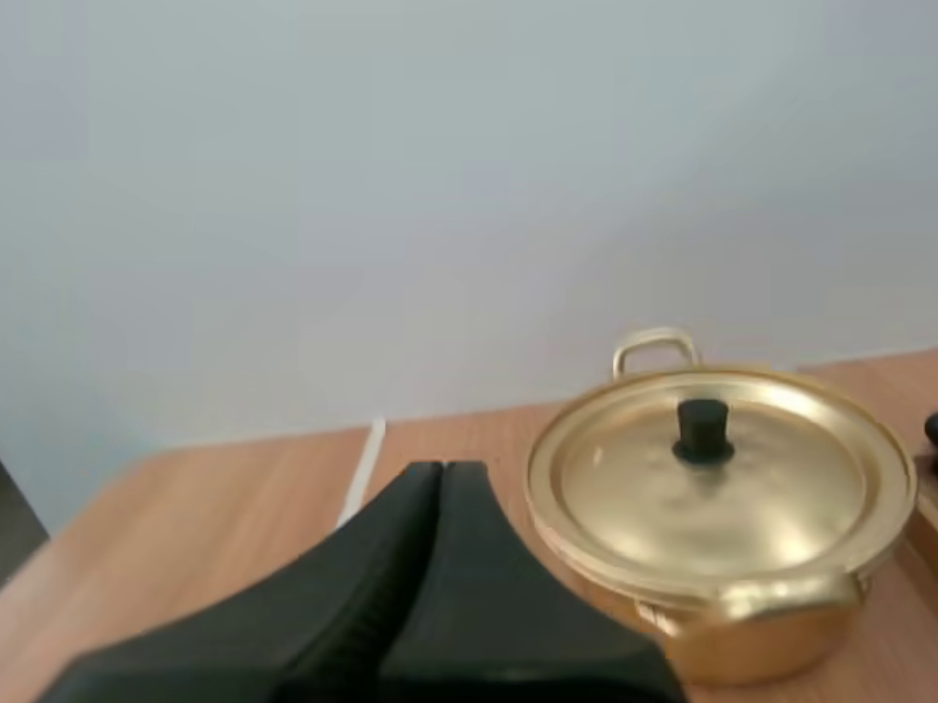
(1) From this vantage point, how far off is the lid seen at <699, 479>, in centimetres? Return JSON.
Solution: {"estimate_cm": 27.8}
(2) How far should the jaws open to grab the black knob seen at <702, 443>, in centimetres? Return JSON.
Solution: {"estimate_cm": 2.0}
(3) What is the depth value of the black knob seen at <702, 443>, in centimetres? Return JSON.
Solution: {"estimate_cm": 28.7}
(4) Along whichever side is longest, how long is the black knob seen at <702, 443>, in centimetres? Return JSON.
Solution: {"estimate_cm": 2.9}
